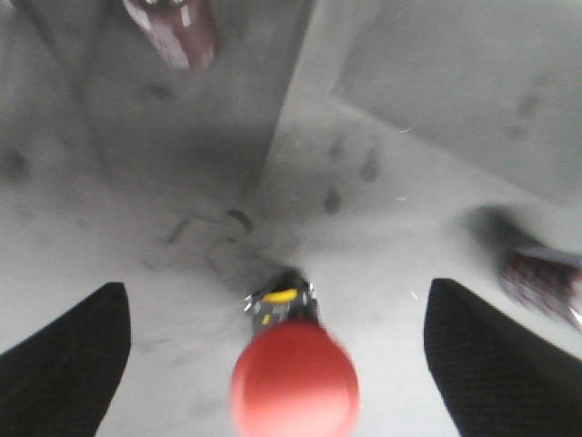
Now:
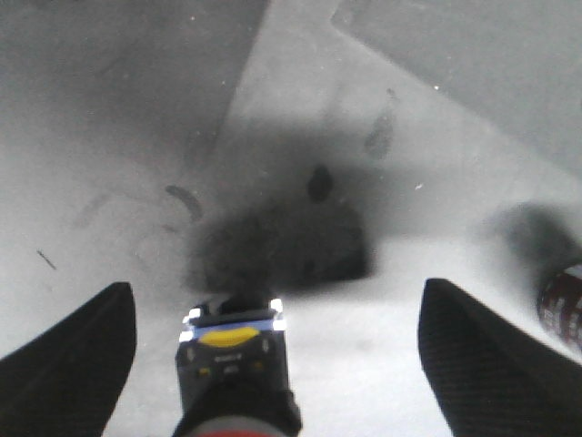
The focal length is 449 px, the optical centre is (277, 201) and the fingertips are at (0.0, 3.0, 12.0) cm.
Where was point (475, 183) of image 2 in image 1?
[441, 193]
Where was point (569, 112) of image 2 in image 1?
[501, 140]
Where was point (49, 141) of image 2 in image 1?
[150, 187]
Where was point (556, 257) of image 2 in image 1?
[508, 242]
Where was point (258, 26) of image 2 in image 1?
[282, 103]
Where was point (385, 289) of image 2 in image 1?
[386, 274]
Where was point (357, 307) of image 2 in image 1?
[369, 289]
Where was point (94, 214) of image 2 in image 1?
[180, 233]
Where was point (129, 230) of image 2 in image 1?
[204, 242]
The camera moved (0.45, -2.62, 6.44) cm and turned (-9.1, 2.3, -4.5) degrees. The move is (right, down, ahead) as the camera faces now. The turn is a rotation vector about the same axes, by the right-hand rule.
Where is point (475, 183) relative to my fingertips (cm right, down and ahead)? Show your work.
Match in image 1: (441, 193)
Lens distortion: small
Without the rotation = (441, 193) rotated by (9.1, -2.3, 4.5) degrees = (426, 134)
Parallax in x = 426 - 475 = -49 px
Pixels from centre = 426 - 277 = 149 px
Depth = (focal length · move right - pixels from centre · move ahead) / parallax = (449 · 0.45 - 149 · 6.44) / (-49) = (202.05 - 959.56) / (-49) = -757.51 / (-49) = 15.5 cm
Right of the camera = (x - centre x) · depth / focal length = (475 - 277) · 15.5 / 449 = 6.8 cm
Down from the camera = (y - centre y) · depth / focal length = (183 - 201) · 15.5 / 449 = -0.6 cm
From the fingertips = (right, down, depth) - fingertips = (6.8, -0.6, 15.5) - (0.0, 3.0, 12.0) = (6.8, -3.6, 3.5) cm
Would the fingertips close on that exact spot? no
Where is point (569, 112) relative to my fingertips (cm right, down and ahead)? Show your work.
Match in image 1: (501, 140)
Lens distortion: small
Without the rotation = (501, 140) rotated by (9.1, -2.3, 4.5) degrees = (492, 85)
Parallax in x = 492 - 569 = -77 px
Pixels from centre = 492 - 277 = 215 px
Depth = (focal length · move right - pixels from centre · move ahead) / parallax = (449 · 0.45 - 215 · 6.44) / (-77) = (202.05 - 1384.6) / (-77) = -1182.55 / (-77) = 15.4 cm
Right of the camera = (x - centre x) · depth / focal length = (569 - 277) · 15.4 / 449 = 10.0 cm
Down from the camera = (y - centre y) · depth / focal length = (112 - 201) · 15.4 / 449 = -3.1 cm
From the fingertips = (right, down, depth) - fingertips = (10.0, -3.1, 15.4) - (0.0, 3.0, 12.0) = (10.0, -6.1, 3.4) cm
Would the fingertips close on that exact spot? no
